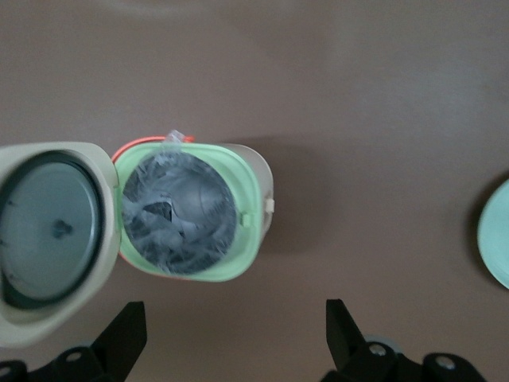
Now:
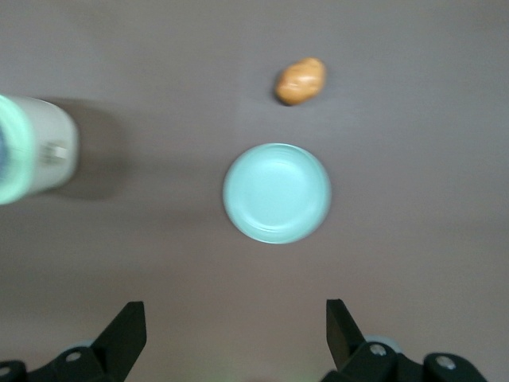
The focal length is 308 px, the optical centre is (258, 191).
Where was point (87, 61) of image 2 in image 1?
[278, 91]
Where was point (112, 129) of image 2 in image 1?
[312, 166]
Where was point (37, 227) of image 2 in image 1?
[230, 287]
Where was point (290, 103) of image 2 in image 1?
out of view
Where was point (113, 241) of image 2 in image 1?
[317, 301]
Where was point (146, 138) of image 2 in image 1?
[356, 172]
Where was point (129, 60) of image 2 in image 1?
[329, 80]
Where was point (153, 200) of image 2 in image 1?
[368, 248]
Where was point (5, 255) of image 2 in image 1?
[199, 319]
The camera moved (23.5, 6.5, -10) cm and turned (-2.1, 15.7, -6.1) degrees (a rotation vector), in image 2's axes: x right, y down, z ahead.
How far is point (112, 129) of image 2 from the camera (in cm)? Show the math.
In image 1: (312, 166)
Lens distortion: small
Without the rotation = (312, 166) rotated by (2.1, -15.7, 6.1) degrees = (230, 156)
Parallax in x = 230 - 112 = 118 px
Pixels from centre = 230 - 258 = -28 px
Depth = (focal length × move right - pixels from centre × move ahead) / parallax = (308 × 23.5 - (-28) × (-10)) / 118 = (7238 - 280) / 118 = 6958 / 118 = 59.0 cm
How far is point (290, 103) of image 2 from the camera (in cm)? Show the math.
In image 1: out of view, so can't triangulate
Depth ≈ 56.2 cm
